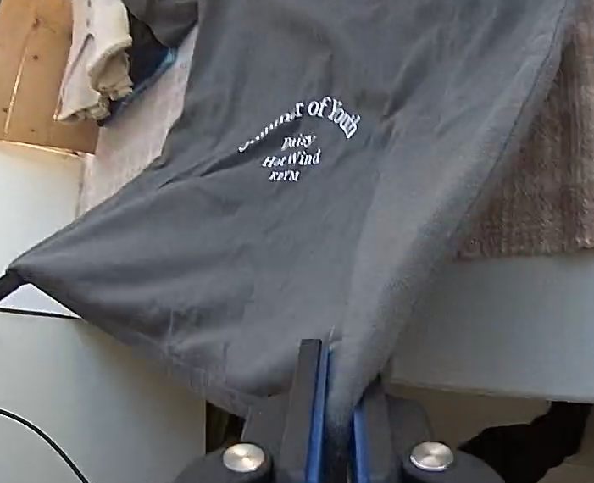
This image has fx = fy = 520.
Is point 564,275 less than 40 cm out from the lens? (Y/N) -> Y
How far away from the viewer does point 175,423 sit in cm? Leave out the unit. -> 101.5
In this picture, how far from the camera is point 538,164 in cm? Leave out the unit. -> 23.6
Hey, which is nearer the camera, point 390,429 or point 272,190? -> point 390,429
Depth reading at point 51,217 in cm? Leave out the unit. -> 91.2
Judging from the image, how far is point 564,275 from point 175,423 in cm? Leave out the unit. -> 94.9
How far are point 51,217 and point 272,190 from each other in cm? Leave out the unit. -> 72.0
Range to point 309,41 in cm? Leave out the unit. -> 36.7
